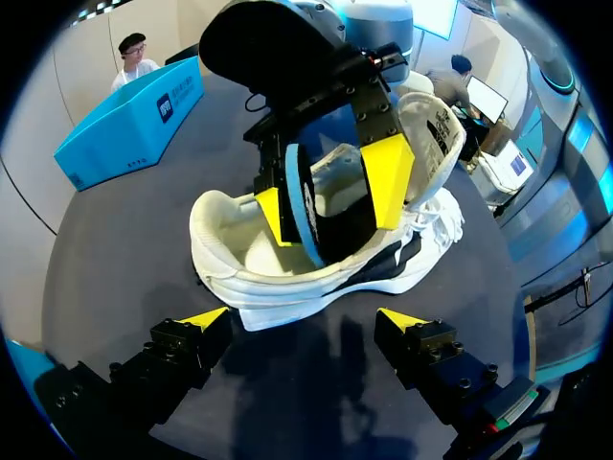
Looking at this photo, is point x=201, y=360 farther from the camera than point x=453, y=195?
A. No B. Yes
A. No
which one closer to camera, point x=313, y=95 or point x=452, y=187?
A. point x=313, y=95 B. point x=452, y=187
A. point x=313, y=95
What distance is point x=396, y=381 from the camera at?
A. 93.2 cm B. 27.4 cm C. 14.9 cm D. 50.6 cm
C. 14.9 cm
How far does the camera sit from point x=455, y=310?
A. 11.4 cm B. 18.6 cm
B. 18.6 cm
From the camera, how far is point x=340, y=317?
A. 18.4 cm B. 31.2 cm C. 10.9 cm
A. 18.4 cm
Estimate how far point x=453, y=195 lies from point x=201, y=360 in the physical scene.
A. 39.9 cm B. 21.9 cm C. 12.0 cm
A. 39.9 cm
